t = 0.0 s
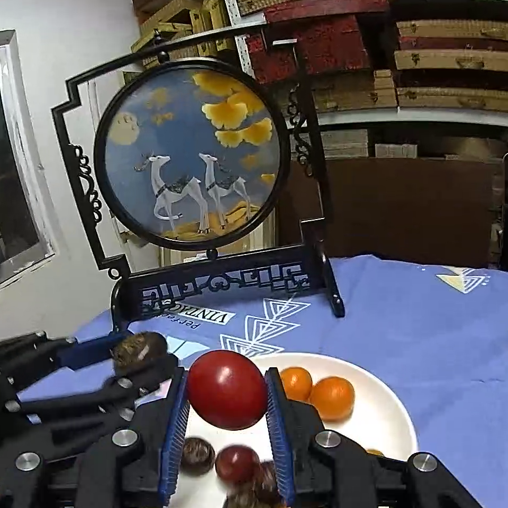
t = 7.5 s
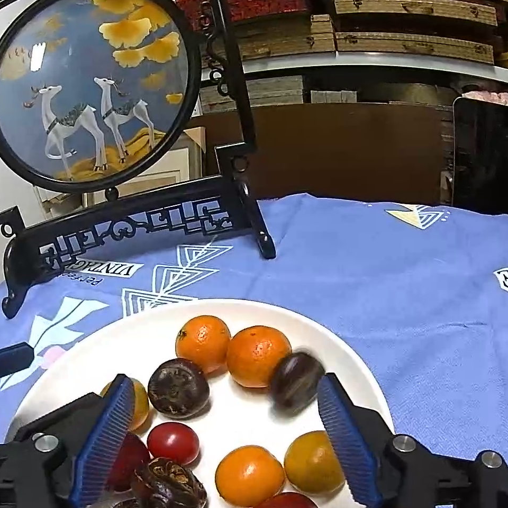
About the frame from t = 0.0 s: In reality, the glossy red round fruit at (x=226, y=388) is 1.1 in wide.
